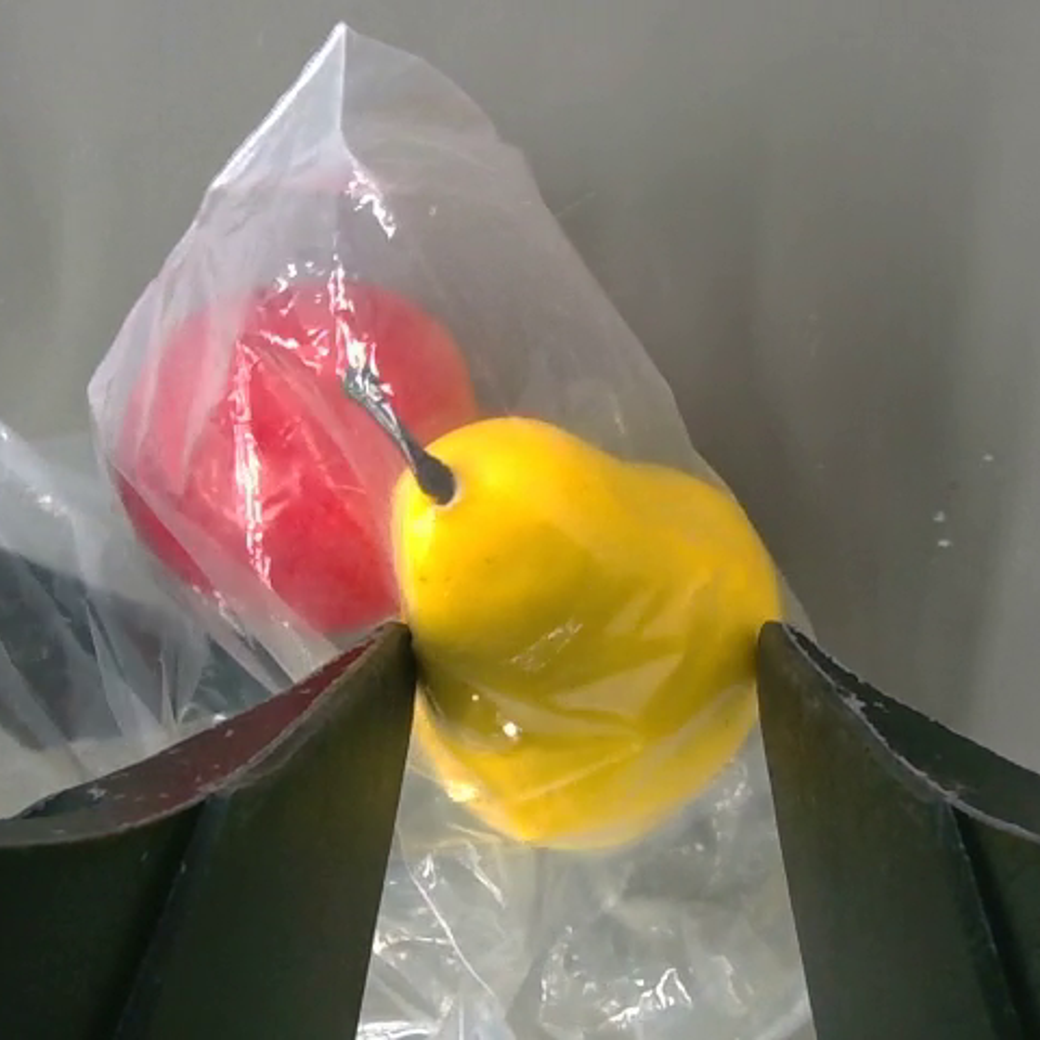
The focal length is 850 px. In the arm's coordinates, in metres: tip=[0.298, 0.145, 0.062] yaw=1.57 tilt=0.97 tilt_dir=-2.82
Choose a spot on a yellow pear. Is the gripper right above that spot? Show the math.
Yellow pear: pixel (575, 618)
Where the gripper would land: (587, 642)
Gap right in the picture ~ 0.003 m
Gap up in the picture ~ 0.006 m
Picture right, in the arm's axes = (cos(yaw), sin(yaw)) = (cos(1.57), sin(1.57)) = (0.001, 1.000)
Picture up, in the arm's axes = (-sin(yaw), cos(yaw)) = (-1.000, 0.001)
Move = gap right * picture right + gap up * picture up = 0.003 * (0.001, 1.000) + 0.006 * (-1.000, 0.001) = (-0.006, 0.003) m
Goal = tip + move = (0.298, 0.145) + (-0.006, 0.003) = (0.292, 0.148) m
Distance to move = sqrt((-0.006)**2 + 0.003**2) = 0.007 m
Lined up (within 0.02 m)? 0.007 < 0.02, so yes
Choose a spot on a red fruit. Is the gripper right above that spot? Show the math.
Red fruit: pixel (284, 466)
Where the gripper would land: (587, 642)
Gap right in the picture ~ -0.059 m
Gap up in the picture ~ 0.032 m
Picture right, in the arm's axes = (cos(yaw), sin(yaw)) = (cos(1.57), sin(1.57)) = (0.001, 1.000)
Picture up, in the arm's axes = (-sin(yaw), cos(yaw)) = (-1.000, 0.001)
Move = gap right * picture right + gap up * picture up = -0.059 * (0.001, 1.000) + 0.032 * (-1.000, 0.001) = (-0.032, -0.059) m
Goal = tip + move = (0.298, 0.145) + (-0.032, -0.059) = (0.266, 0.086) m
Distance to move = sqrt((-0.032)**2 + (-0.059)**2) = 0.067 m
Lined up (within 0.02 m)? 0.067 >= 0.02, so no
